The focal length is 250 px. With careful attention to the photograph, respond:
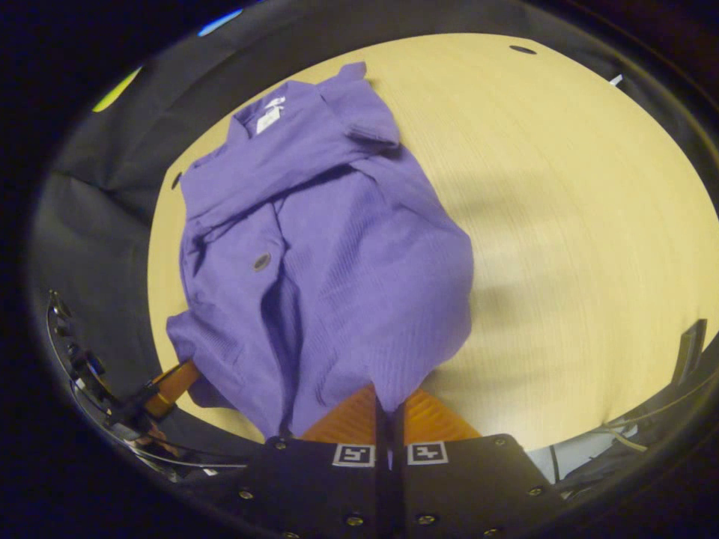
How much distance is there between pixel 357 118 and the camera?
0.206 metres

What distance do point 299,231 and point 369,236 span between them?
77 millimetres

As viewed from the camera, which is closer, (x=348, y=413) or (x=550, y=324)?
(x=348, y=413)

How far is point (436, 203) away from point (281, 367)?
201mm

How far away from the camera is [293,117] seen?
25.6 cm

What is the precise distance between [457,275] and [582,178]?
17.2cm

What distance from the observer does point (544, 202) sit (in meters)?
0.153

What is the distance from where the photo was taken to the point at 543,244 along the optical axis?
15.1cm

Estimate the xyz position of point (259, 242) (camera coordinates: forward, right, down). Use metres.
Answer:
(0.244, -0.109, -0.034)

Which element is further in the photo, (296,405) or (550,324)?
(296,405)

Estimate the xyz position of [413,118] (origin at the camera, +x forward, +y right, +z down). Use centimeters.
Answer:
(21.9, 5.4, -19.5)

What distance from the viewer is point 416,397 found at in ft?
0.375

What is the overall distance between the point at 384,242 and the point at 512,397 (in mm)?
185

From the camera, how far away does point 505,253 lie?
16.5 cm

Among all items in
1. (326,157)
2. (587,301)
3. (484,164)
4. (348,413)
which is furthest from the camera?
(326,157)

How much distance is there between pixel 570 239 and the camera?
0.459ft

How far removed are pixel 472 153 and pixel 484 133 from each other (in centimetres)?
3.6

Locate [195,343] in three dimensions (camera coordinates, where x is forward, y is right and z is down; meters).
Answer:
(0.223, -0.196, 0.094)

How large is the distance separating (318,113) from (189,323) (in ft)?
1.062

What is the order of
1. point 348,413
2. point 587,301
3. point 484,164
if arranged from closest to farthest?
point 348,413 → point 587,301 → point 484,164

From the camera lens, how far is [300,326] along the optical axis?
207mm

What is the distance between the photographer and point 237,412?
244mm

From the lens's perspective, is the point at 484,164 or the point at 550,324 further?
the point at 484,164
